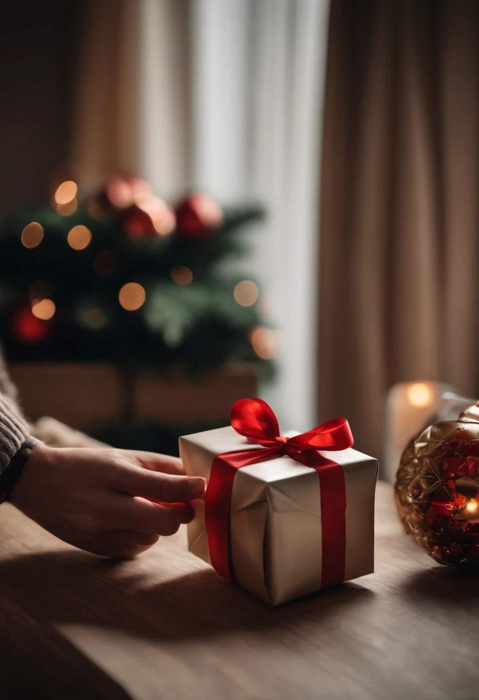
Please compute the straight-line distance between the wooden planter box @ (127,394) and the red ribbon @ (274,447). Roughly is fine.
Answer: My estimate is 0.9 metres.
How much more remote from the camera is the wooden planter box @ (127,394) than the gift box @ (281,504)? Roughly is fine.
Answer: Estimated 1.0 metres.
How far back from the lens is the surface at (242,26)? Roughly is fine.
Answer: Estimated at 2.0 metres.
